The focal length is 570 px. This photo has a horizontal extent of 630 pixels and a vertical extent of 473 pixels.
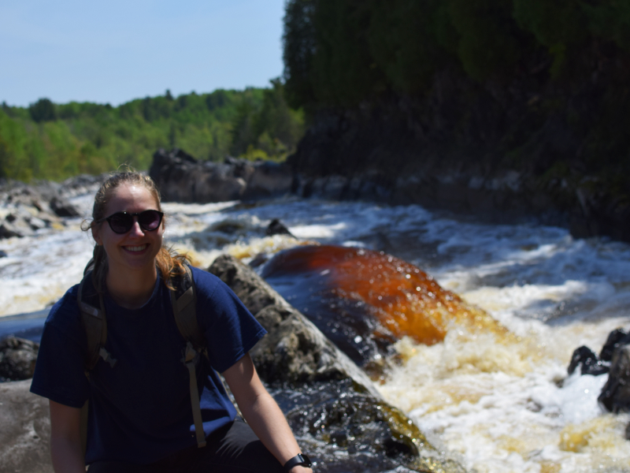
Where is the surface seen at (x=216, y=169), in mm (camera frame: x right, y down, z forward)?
(-7435, -5064, 42523)

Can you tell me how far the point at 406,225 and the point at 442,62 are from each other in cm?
1017

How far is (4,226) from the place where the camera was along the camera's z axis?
820 inches

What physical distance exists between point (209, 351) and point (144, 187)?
71 cm

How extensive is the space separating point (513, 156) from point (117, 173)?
60.9 feet

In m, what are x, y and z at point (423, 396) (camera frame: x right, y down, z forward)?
(0.99, 1.46, 5.19)

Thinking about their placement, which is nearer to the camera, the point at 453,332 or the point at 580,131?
the point at 453,332

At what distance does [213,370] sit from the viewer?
2.50 metres

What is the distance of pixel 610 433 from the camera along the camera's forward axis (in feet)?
14.0

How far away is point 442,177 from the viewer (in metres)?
24.4

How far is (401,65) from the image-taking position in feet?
89.2

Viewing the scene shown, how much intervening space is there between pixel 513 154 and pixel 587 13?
19.2 ft

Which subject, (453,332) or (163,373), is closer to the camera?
(163,373)

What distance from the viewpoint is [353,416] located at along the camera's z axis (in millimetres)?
3673

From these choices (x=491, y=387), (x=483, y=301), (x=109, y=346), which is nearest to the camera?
(x=109, y=346)

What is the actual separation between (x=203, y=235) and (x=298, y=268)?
8.54 meters

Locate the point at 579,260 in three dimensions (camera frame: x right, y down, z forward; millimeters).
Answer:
(5320, 482, 11428)

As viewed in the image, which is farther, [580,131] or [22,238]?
[22,238]

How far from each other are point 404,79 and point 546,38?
1134cm

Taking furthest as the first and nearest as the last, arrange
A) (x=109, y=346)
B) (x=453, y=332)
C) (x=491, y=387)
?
(x=453, y=332) > (x=491, y=387) > (x=109, y=346)

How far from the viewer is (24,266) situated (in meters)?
14.7

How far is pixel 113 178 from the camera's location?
7.45 ft

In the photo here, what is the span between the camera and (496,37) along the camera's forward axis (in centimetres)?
2024
